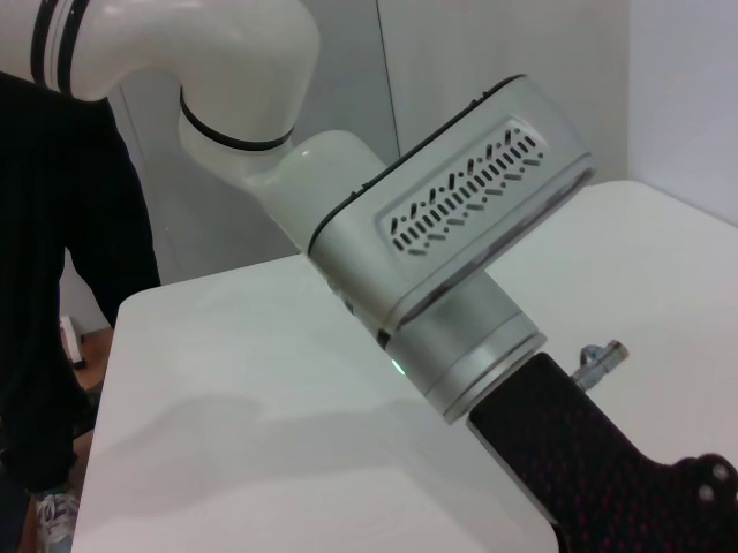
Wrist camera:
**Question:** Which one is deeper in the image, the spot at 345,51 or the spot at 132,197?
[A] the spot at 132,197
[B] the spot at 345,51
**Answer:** B

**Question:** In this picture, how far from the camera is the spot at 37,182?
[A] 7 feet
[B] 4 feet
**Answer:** B

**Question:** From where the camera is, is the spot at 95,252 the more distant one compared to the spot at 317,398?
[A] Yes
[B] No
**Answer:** A

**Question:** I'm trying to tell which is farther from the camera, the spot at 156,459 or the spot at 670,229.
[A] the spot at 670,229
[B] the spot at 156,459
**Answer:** A

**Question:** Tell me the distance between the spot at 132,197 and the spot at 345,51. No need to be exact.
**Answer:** 3 feet

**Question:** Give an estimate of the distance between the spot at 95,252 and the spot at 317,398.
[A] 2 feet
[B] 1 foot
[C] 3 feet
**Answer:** C

